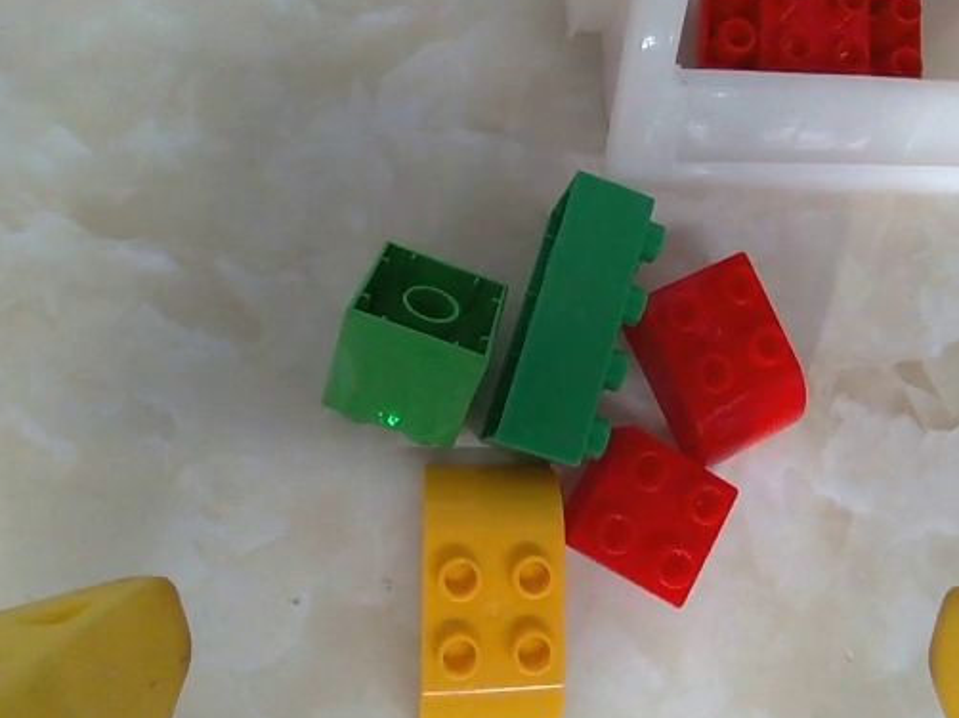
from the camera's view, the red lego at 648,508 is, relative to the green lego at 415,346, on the right.
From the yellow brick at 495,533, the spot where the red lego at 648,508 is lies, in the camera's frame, 35 millimeters right, 4 millimeters up and 6 millimeters forward.
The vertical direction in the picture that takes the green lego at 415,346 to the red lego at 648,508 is down.
